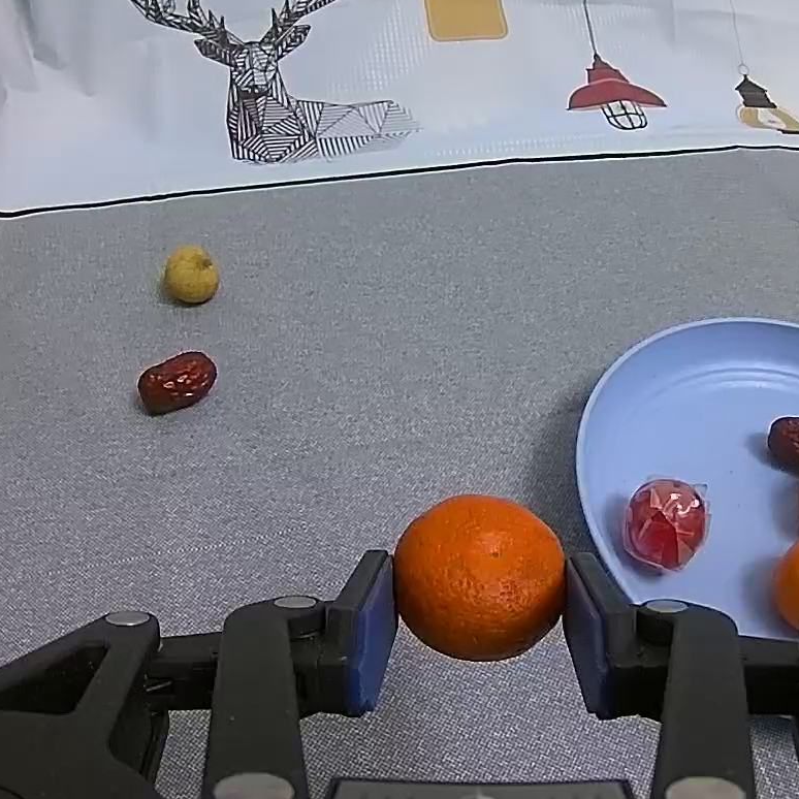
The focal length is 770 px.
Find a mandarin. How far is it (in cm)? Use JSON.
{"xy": [475, 568], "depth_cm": 14.1}
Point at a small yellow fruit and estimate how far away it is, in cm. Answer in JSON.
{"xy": [188, 274], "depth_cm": 33.8}
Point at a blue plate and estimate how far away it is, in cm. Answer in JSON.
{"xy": [688, 409], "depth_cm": 32.1}
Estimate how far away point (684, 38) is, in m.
0.566
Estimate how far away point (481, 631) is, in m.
0.138
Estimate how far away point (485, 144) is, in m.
0.486
